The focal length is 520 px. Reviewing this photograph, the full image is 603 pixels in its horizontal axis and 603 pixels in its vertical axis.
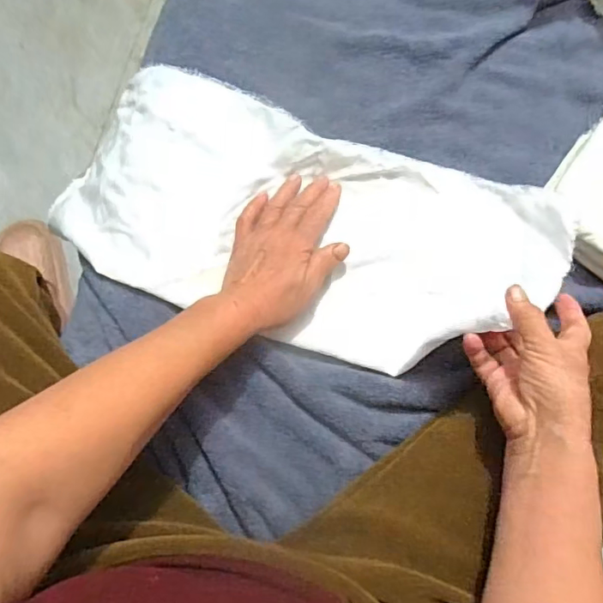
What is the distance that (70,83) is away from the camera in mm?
981

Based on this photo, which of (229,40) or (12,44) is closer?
(229,40)

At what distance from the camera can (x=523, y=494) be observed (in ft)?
1.162

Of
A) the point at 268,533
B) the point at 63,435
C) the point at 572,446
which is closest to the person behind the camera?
the point at 63,435

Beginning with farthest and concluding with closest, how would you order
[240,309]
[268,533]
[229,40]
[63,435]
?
[229,40] > [268,533] > [240,309] > [63,435]

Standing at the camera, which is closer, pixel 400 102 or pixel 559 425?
pixel 559 425

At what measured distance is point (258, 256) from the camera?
1.501ft

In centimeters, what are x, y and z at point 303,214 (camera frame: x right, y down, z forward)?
(0.2, -8.1, 47.9)

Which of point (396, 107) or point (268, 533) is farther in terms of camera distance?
point (396, 107)

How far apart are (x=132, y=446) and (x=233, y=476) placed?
0.150 metres

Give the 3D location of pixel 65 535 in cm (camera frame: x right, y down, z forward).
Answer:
(-13.8, 13.7, 30.5)

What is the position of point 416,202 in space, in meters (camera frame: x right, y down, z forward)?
(0.112, -0.097, 0.507)

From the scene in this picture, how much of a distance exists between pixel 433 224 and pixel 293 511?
30.3 centimetres

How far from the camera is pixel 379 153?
0.502 metres

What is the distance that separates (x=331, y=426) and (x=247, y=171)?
0.257 meters

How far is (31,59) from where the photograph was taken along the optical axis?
971mm

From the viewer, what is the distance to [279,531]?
0.471 metres

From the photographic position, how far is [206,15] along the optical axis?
0.526 meters

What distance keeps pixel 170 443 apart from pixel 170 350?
12.9 cm

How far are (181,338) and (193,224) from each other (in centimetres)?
15.0

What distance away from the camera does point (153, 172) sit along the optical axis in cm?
49.2

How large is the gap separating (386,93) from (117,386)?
0.381 meters

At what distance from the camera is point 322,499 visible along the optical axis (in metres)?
0.480
